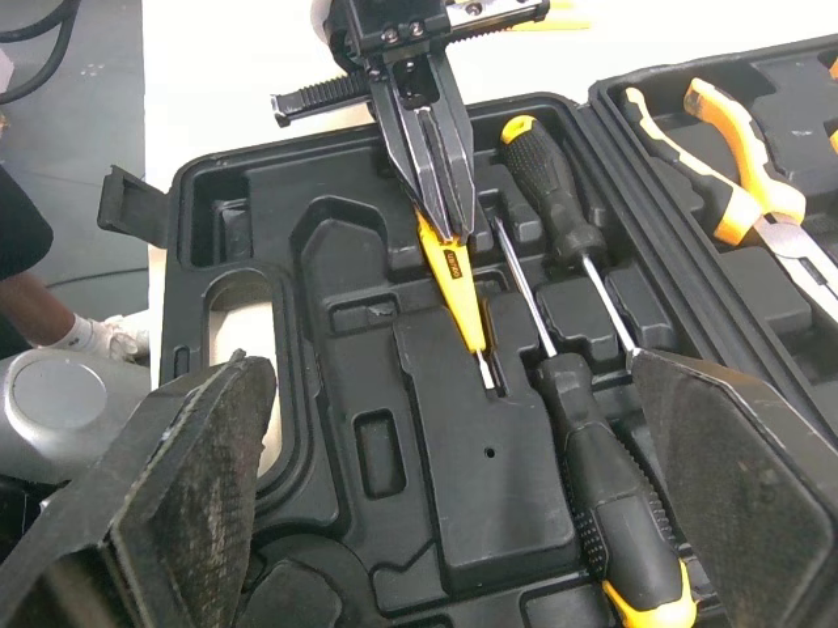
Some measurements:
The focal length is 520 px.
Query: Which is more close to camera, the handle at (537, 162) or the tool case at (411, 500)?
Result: The tool case
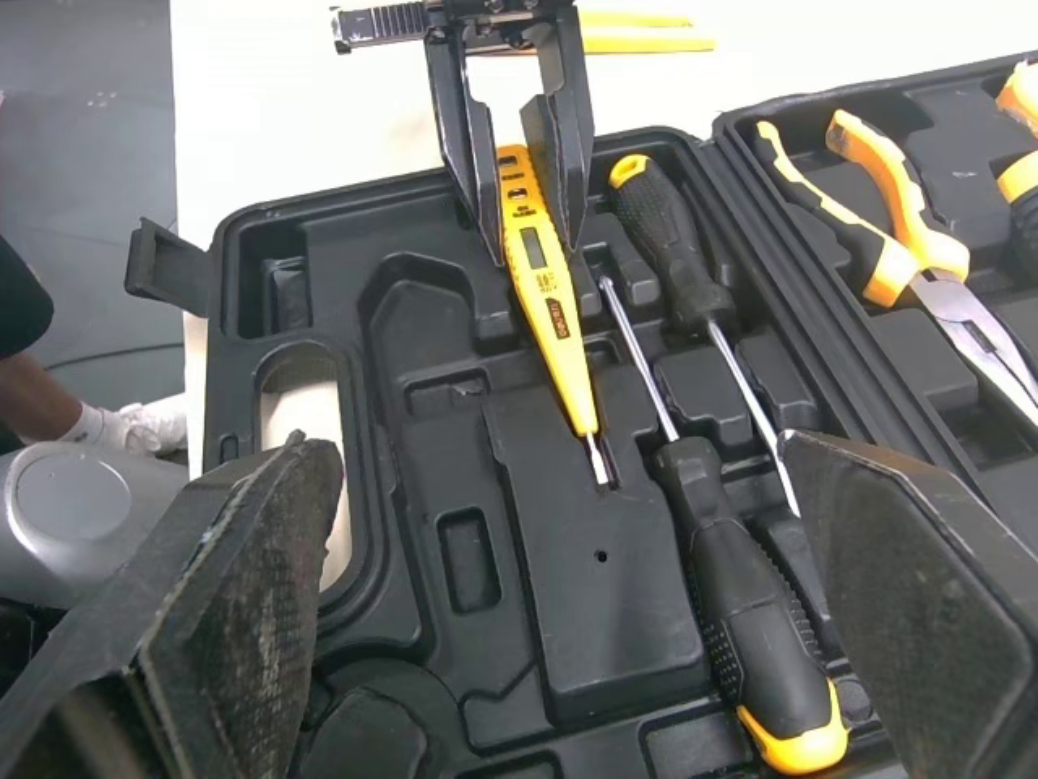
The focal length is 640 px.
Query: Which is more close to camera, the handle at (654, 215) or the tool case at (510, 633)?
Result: The tool case
